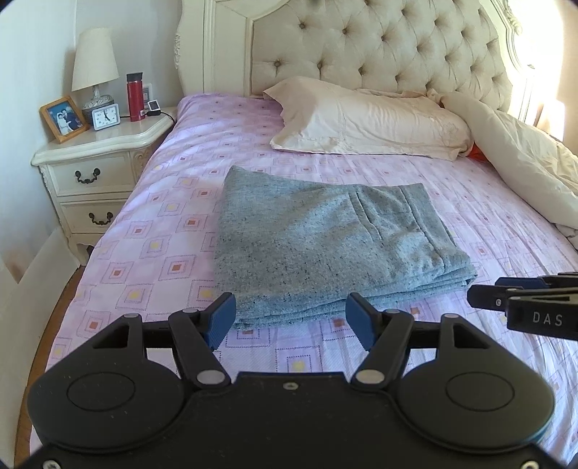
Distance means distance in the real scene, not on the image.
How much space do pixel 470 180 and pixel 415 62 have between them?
60.1 cm

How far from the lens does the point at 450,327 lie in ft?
0.255

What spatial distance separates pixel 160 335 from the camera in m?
0.085

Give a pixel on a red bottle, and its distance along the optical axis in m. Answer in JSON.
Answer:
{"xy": [134, 97], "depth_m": 0.709}

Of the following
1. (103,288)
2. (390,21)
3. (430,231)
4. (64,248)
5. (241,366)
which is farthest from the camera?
(64,248)

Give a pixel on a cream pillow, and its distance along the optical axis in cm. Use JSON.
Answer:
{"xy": [368, 119], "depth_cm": 59.9}

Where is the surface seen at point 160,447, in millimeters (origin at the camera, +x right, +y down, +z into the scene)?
(-25, 41, 36)

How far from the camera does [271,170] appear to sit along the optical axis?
0.465m

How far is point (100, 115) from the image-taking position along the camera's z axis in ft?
2.265

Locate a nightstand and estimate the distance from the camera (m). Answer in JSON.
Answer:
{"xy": [105, 144], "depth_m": 0.629}

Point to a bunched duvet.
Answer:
[523, 162]

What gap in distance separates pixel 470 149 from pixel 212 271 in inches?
31.76

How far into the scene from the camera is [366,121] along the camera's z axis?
59.9 cm

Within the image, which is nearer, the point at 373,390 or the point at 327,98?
the point at 373,390

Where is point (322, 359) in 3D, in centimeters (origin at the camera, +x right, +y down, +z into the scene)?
(2.5, 10.0, 20.3)

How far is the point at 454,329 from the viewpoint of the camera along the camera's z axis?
0.079 m

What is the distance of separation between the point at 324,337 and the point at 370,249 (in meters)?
0.092

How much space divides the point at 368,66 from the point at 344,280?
36.67 inches

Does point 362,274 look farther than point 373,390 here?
Yes

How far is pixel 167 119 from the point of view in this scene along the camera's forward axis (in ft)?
2.543

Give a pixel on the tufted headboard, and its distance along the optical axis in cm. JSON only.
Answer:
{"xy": [379, 47], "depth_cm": 77.6}

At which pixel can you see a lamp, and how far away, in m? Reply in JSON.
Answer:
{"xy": [94, 61], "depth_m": 0.614}

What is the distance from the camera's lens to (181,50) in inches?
29.24
